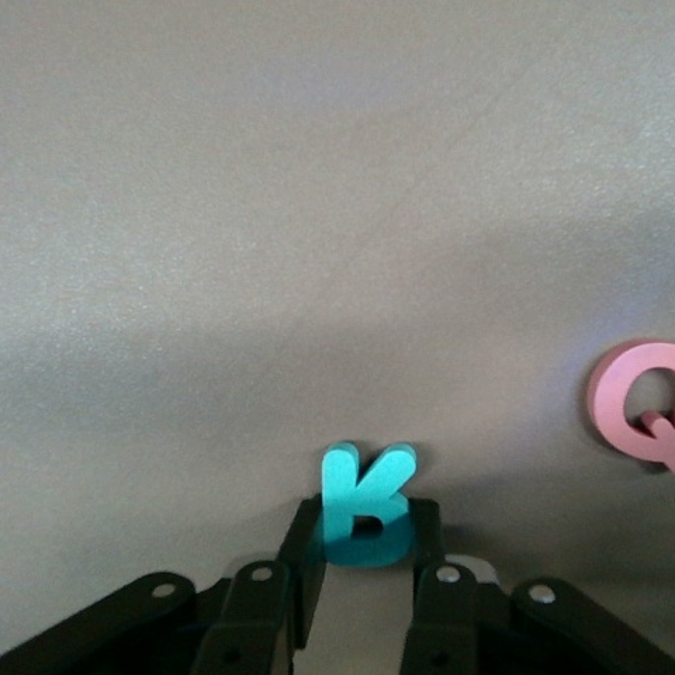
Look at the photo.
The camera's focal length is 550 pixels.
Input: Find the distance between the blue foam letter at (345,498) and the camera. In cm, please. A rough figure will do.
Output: 15 cm.
